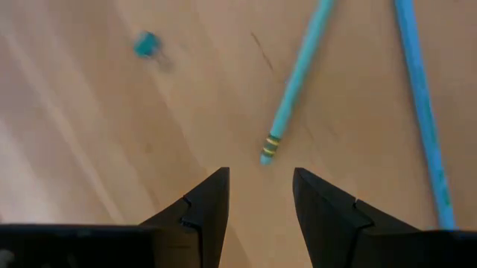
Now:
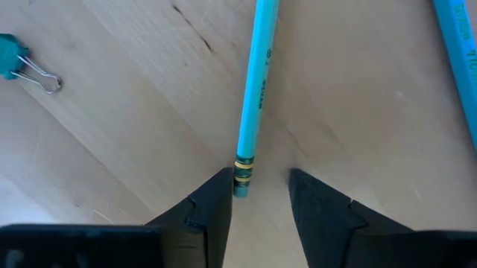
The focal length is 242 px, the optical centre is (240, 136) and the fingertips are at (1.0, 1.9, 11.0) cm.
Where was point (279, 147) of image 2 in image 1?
[298, 138]
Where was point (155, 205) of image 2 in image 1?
[206, 162]
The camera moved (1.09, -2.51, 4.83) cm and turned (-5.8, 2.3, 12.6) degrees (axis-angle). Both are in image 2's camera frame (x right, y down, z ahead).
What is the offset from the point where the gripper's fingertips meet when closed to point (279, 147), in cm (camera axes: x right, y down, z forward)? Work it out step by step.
Same point in image 1: (298, 138)
Lens distortion: small
Corrected for the turn = (298, 138) rotated by (5.8, -2.3, -12.6) degrees = (285, 102)
Disparity in y = 102 − 147 = -45 px
Pixels from centre = 102 − 136 = -34 px
Depth = (focal length × move down − pixels from centre × move ahead) ÷ disparity = (242 × (-2.51) − (-34) × 4.83) ÷ (-45) = (-607.42 − (-164.22)) ÷ (-45) = -443.2 ÷ (-45) = 9.8 cm
Right of the camera = (x − centre x) × depth ÷ focal length = (279 − 240) × 9.8 ÷ 242 = 1.6 cm
Down from the camera = (y − centre y) × depth ÷ focal length = (147 − 136) × 9.8 ÷ 242 = 0.4 cm
From the fingertips = (right, down, depth) − fingertips = (1.6, 0.4, 9.8) − (1.0, 1.9, 11.0) = (0.6, -1.5, -1.2) cm
If I closed now, would that point be between the fingertips? maybe
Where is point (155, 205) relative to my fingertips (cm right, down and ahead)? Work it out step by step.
Same point in image 1: (206, 162)
Lens distortion: small
Corrected for the turn = (206, 162) rotated by (5.8, -2.3, -12.6) degrees = (200, 146)
Disparity in y = 146 − 205 = -59 px
Pixels from centre = 146 − 136 = 10 px
Depth = (focal length × move down − pixels from centre × move ahead) ÷ disparity = (242 × (-2.51) − 10 × 4.83) ÷ (-59) = (-607.42 − 48.3) ÷ (-59) = -655.72 ÷ (-59) = 11.1 cm
Right of the camera = (x − centre x) × depth ÷ focal length = (155 − 240) × 11.1 ÷ 242 = -3.9 cm
Down from the camera = (y − centre y) × depth ÷ focal length = (205 − 136) × 11.1 ÷ 242 = 3.2 cm
From the fingertips = (right, down, depth) − fingertips = (-3.9, 3.2, 11.1) − (1.0, 1.9, 11.0) = (-4.9, 1.3, 0.1) cm
If I closed now, would that point be between the fingertips? maybe
